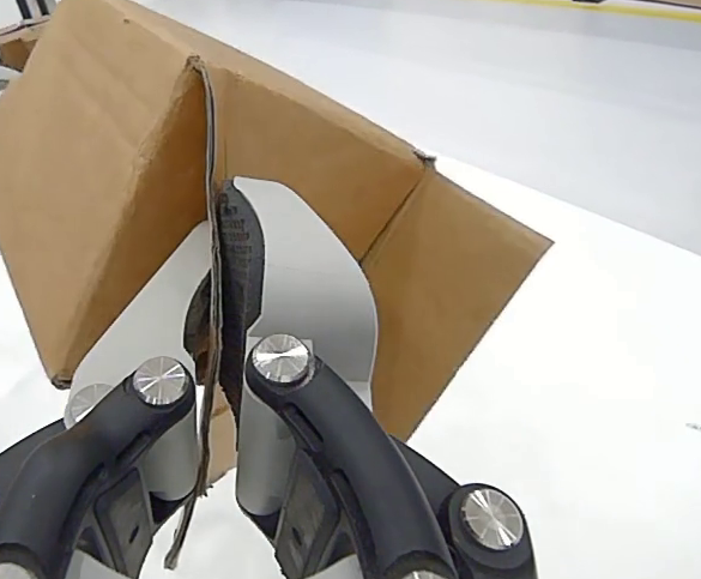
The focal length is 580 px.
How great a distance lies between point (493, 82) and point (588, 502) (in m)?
2.19

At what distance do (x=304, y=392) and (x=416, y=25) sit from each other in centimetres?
315.9

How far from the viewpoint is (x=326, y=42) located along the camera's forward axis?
9.671 ft

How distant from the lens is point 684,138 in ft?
6.12

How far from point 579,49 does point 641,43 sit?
0.23 meters

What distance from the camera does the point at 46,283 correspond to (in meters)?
0.12

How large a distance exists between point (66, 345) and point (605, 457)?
33.8 centimetres

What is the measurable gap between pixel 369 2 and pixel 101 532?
3678 mm

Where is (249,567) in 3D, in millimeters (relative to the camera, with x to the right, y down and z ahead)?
(-61, 158, 335)

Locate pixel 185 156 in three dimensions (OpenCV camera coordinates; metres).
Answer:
(-0.035, -0.025, 0.112)

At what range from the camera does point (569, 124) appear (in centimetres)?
199.7

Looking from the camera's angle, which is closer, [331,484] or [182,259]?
[331,484]

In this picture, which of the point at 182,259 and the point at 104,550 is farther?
the point at 182,259

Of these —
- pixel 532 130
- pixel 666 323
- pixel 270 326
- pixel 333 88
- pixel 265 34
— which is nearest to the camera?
pixel 270 326

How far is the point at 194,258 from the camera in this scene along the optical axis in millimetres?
110

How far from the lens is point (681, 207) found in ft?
5.30

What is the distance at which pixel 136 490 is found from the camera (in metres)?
0.08

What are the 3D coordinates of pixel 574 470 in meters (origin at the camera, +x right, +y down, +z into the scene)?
(0.122, 0.106, 0.369)

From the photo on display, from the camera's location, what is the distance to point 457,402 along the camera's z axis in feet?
1.35

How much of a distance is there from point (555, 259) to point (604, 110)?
5.781 ft

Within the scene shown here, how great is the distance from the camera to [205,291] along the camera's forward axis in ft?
0.35

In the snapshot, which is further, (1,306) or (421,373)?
(1,306)

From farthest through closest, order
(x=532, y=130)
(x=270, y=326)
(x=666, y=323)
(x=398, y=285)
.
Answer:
(x=532, y=130), (x=666, y=323), (x=398, y=285), (x=270, y=326)
